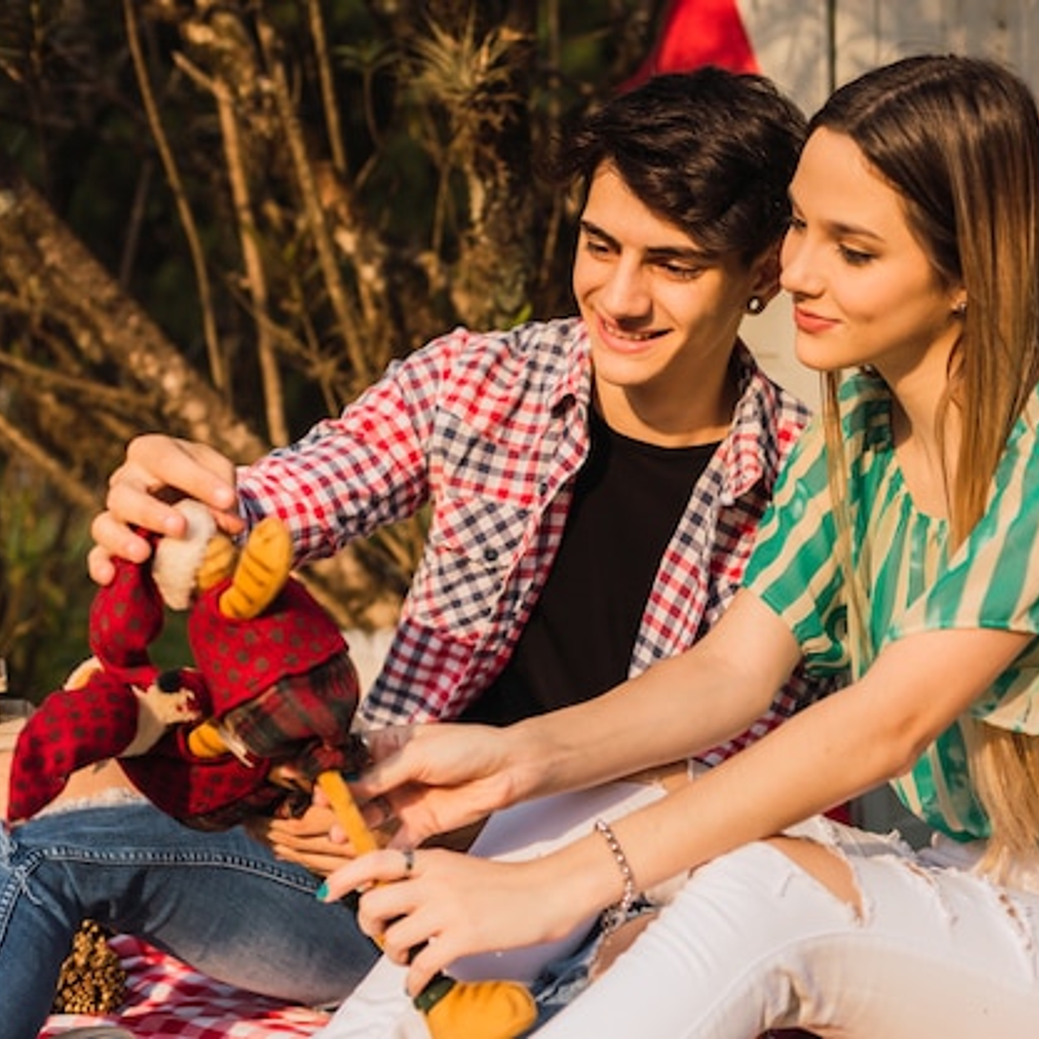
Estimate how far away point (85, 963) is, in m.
2.95
